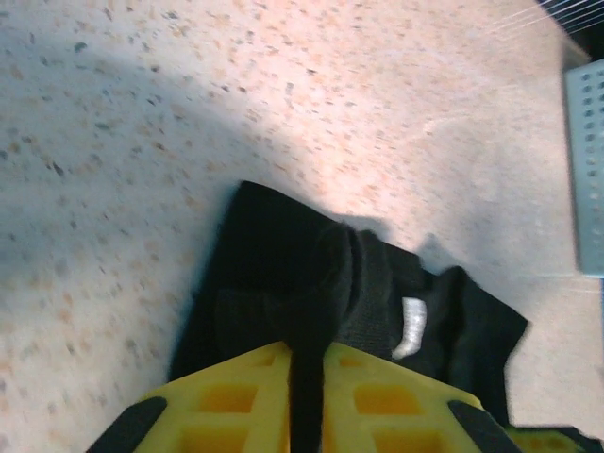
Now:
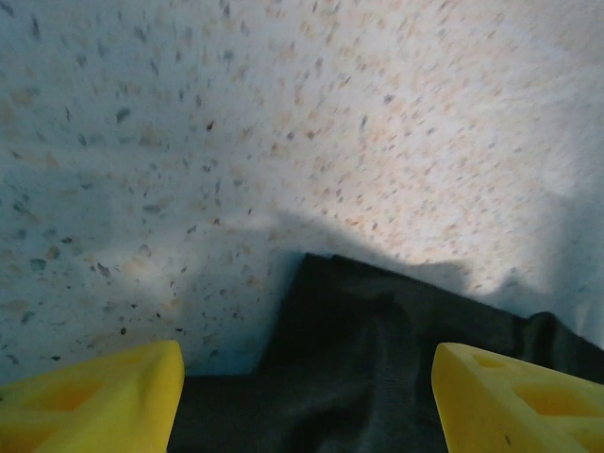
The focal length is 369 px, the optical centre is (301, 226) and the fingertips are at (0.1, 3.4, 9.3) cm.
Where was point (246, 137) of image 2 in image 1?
[186, 82]
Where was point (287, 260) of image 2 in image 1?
[222, 189]
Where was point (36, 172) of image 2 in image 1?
[2, 79]
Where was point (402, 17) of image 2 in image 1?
[322, 9]
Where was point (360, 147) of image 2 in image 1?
[287, 107]
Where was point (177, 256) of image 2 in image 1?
[125, 170]
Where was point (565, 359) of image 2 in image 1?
[475, 306]
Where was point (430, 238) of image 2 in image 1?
[352, 193]
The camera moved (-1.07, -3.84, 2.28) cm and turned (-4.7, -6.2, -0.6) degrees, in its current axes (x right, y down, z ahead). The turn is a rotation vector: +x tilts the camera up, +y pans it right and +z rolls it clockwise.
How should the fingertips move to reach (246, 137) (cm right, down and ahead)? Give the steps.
Match in image 1: (186, 82)
Lens distortion: small
Corrected for the turn = (186, 82) rotated by (4.7, 6.2, 0.6) degrees = (227, 49)
Shift in y = 49 - 137 = -88 px
Pixels from centre = 49 - 226 = -177 px
Depth = (focal length × move down - pixels from centre × move ahead) / shift = (369 × (-3.84) - (-177) × 2.28) / (-88) = (-1416.96 - (-403.56)) / (-88) = -1013.4 / (-88) = 11.5 cm
Right of the camera = (x - centre x) × depth / focal length = (246 - 301) × 11.5 / 369 = -1.7 cm
Down from the camera = (y - centre y) × depth / focal length = (137 - 226) × 11.5 / 369 = -2.8 cm
Offset = (right, down, depth) - fingertips = (-1.7, -2.8, 11.5) - (0.1, 3.4, 9.3) = (-1.8, -6.2, 2.2) cm
Is that point where the fingertips would close? no
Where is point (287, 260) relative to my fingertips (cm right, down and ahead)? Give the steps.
Match in image 1: (222, 189)
Lens distortion: small
Corrected for the turn = (222, 189) rotated by (4.7, 6.2, 0.6) degrees = (263, 158)
Shift in y = 158 - 260 = -102 px
Pixels from centre = 158 - 226 = -68 px
Depth = (focal length × move down - pixels from centre × move ahead) / shift = (369 × (-3.84) - (-68) × 2.28) / (-102) = (-1416.96 - (-155.04)) / (-102) = -1261.92 / (-102) = 12.4 cm
Right of the camera = (x - centre x) × depth / focal length = (287 - 301) × 12.4 / 369 = -0.5 cm
Down from the camera = (y - centre y) × depth / focal length = (260 - 226) × 12.4 / 369 = 1.1 cm
Offset = (right, down, depth) - fingertips = (-0.5, 1.1, 12.4) - (0.1, 3.4, 9.3) = (-0.6, -2.3, 3.1) cm
Is that point where the fingertips would close? no
